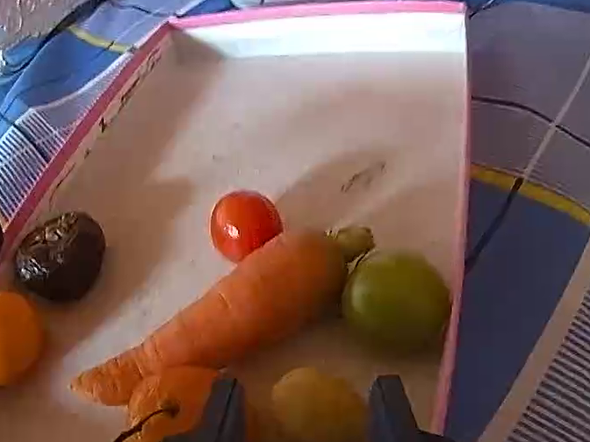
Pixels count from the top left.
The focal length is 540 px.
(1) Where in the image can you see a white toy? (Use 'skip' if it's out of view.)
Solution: skip
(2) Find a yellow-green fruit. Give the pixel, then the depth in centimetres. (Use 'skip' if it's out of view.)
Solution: (318, 411), 15.0 centimetres
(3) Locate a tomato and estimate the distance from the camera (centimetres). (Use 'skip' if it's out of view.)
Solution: (245, 224), 19.6 centimetres
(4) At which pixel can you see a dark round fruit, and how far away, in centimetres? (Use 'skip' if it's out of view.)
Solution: (61, 242), 21.0 centimetres
